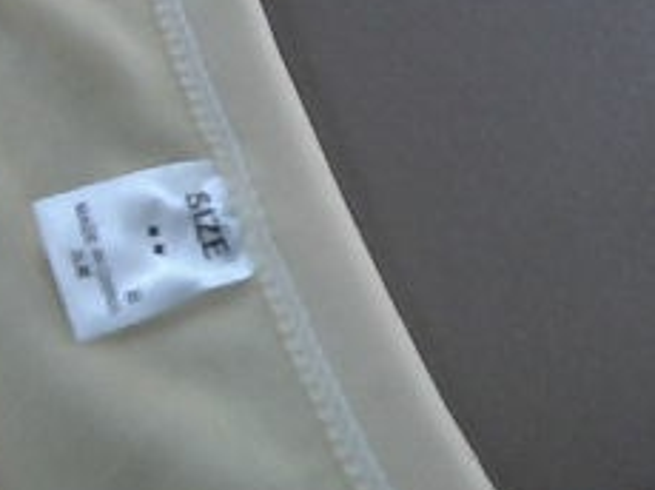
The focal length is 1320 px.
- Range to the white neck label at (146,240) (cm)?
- about 18.5 cm
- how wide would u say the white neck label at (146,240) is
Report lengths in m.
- about 0.025 m
